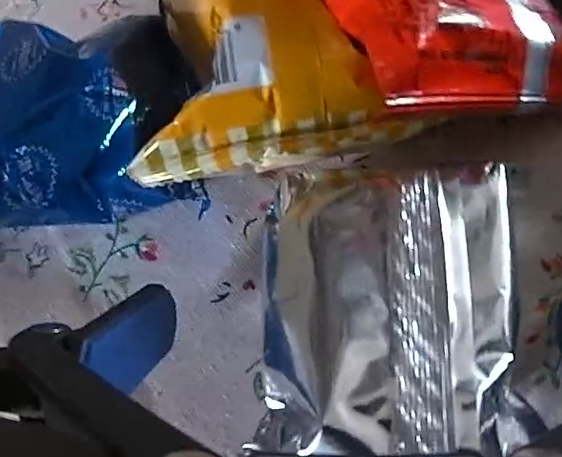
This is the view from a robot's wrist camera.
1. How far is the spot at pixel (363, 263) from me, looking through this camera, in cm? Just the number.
12.5
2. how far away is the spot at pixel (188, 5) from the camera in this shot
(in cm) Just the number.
17.1
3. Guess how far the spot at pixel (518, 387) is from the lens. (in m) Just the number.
0.139
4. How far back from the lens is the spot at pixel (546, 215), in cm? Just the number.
15.6
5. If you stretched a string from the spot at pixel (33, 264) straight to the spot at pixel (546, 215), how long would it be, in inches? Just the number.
6.2
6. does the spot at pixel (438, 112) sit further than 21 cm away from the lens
no
